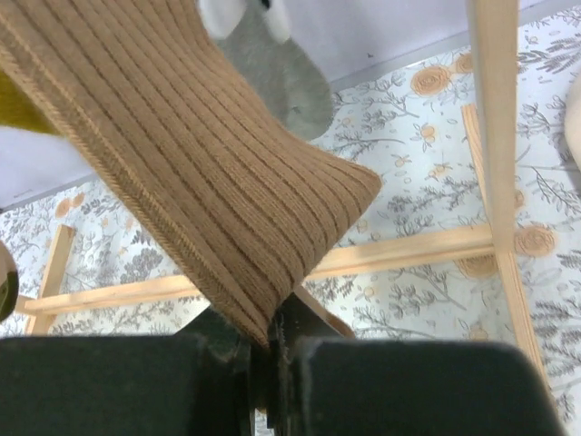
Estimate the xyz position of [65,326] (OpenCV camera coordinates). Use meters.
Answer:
(-0.318, 0.153, 0.530)

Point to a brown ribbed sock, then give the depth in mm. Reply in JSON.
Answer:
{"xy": [193, 163], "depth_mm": 83}

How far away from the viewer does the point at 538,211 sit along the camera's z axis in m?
0.331

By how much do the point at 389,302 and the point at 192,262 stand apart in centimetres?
30.4

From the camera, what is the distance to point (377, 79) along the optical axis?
46.3 centimetres

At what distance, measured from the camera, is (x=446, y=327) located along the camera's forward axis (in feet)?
1.063

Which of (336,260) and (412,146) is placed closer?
(336,260)

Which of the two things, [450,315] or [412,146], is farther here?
[412,146]

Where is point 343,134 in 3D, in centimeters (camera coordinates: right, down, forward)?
(5.9, -9.4, 45.1)

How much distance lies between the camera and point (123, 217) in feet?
1.871

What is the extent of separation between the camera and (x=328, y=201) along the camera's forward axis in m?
0.101

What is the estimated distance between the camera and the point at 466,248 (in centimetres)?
31.9

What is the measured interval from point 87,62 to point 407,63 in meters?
0.442

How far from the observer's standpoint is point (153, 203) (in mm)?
72

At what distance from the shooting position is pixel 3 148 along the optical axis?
0.611 m

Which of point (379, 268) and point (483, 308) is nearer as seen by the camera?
point (483, 308)

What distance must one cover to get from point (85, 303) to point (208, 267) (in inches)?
20.03

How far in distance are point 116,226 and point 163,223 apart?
21.65 inches
